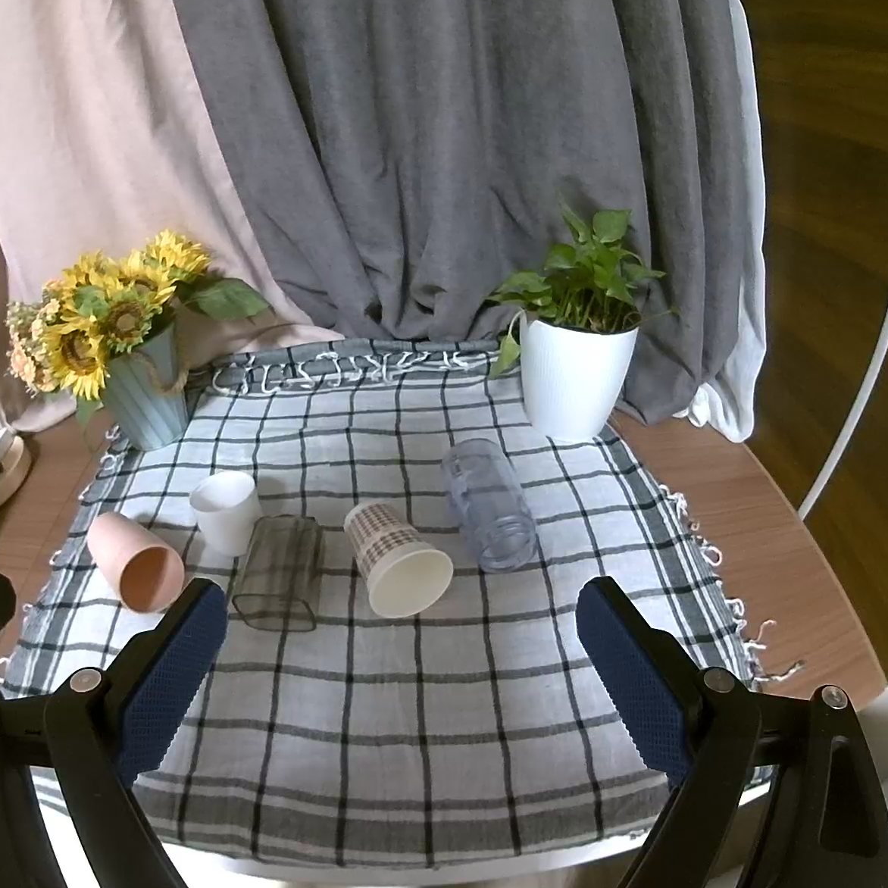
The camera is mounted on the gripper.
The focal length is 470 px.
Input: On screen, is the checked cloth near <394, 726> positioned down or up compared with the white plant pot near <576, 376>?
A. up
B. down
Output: B
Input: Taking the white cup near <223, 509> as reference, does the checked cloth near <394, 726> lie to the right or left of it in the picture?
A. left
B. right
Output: B
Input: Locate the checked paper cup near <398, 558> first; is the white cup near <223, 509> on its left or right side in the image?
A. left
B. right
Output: A
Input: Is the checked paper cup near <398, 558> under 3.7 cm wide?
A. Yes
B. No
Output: B
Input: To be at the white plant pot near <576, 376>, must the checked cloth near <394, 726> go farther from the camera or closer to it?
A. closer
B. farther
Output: B
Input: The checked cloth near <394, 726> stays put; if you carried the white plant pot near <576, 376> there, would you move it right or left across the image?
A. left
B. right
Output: A
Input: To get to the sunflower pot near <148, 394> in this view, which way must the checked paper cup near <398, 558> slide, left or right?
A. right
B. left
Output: B
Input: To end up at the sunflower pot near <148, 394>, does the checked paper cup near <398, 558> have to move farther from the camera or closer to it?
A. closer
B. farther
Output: B
